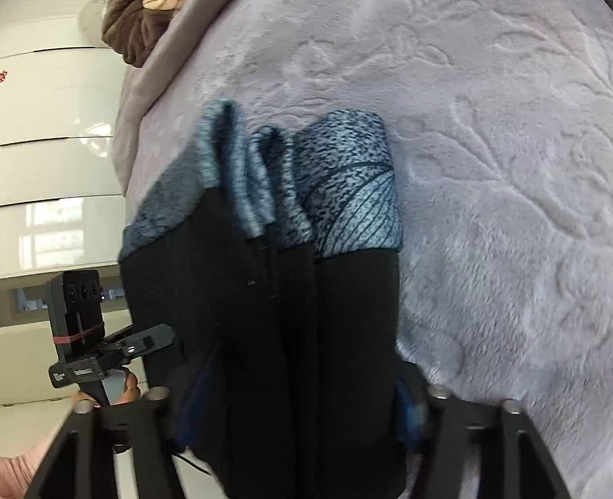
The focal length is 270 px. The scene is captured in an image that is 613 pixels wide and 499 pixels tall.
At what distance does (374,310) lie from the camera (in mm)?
78

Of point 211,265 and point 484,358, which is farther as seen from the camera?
point 211,265

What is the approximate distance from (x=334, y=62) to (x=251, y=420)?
16.0cm

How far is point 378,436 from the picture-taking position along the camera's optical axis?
7.4 cm

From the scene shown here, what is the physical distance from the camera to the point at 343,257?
0.081m

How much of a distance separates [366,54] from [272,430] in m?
0.159

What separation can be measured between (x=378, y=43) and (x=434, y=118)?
45mm

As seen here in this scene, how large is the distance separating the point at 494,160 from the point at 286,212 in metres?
0.070

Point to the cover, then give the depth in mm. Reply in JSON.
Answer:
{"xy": [525, 189], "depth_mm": 59}

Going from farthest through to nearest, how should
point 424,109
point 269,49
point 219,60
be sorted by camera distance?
point 219,60 → point 269,49 → point 424,109

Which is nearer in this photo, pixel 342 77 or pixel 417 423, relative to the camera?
pixel 417 423

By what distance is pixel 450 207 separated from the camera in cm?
8.0

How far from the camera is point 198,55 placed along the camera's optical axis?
0.701 ft

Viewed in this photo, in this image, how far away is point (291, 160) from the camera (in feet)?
0.308

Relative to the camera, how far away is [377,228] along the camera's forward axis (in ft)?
0.265

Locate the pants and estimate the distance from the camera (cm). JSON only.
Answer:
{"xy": [259, 322], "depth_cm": 9.0}

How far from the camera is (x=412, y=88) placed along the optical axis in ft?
0.270

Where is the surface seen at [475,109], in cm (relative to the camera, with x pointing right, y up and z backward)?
(5.5, 4.7, -6.8)

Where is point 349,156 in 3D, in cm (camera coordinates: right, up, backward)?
(1.4, 3.1, -8.6)
